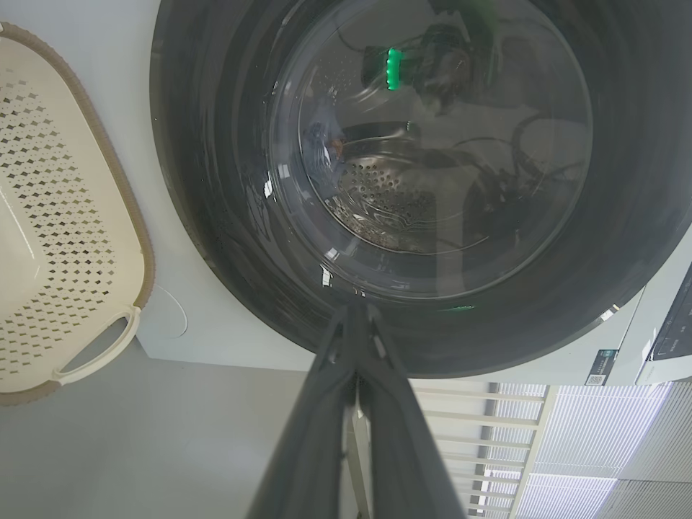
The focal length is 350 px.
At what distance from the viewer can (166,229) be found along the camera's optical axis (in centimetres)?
42.1

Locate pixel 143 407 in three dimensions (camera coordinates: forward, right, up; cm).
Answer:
(57.0, -31.7, -23.3)

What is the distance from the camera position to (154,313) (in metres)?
0.504

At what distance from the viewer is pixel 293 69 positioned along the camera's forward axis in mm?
314

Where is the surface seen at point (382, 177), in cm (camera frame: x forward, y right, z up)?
(35.6, 3.8, 8.3)

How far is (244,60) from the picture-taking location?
285 millimetres

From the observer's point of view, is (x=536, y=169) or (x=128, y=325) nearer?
(x=536, y=169)

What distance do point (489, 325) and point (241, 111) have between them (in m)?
0.323

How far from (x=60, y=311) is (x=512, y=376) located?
0.545 meters

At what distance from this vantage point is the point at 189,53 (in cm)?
28.1

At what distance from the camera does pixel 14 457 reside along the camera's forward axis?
388mm

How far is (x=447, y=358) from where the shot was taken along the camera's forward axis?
1.282 feet

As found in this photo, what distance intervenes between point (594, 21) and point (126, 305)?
0.526 m

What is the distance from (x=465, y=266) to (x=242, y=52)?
0.936 ft

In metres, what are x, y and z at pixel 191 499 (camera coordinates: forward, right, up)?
(0.675, -0.289, -0.451)

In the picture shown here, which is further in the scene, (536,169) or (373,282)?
(373,282)

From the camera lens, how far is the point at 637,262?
0.946 feet

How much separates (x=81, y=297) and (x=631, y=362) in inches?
25.96

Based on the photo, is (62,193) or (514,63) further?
(62,193)

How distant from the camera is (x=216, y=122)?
310 mm

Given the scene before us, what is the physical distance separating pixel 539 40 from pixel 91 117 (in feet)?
1.377
